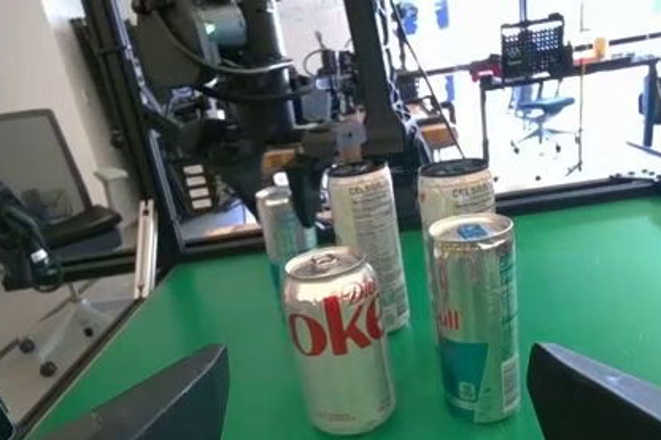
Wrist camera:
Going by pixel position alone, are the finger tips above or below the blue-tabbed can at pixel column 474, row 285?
Below
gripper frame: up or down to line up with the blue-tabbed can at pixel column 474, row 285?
down
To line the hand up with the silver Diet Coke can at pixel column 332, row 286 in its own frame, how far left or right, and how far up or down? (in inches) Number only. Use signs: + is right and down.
(-0.7, 2.4)
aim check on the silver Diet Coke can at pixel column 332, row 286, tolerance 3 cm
No
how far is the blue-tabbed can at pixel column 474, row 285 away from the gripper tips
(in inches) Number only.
8.9
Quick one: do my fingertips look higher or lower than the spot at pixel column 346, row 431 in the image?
Higher
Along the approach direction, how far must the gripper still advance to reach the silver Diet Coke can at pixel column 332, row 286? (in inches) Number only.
8.4
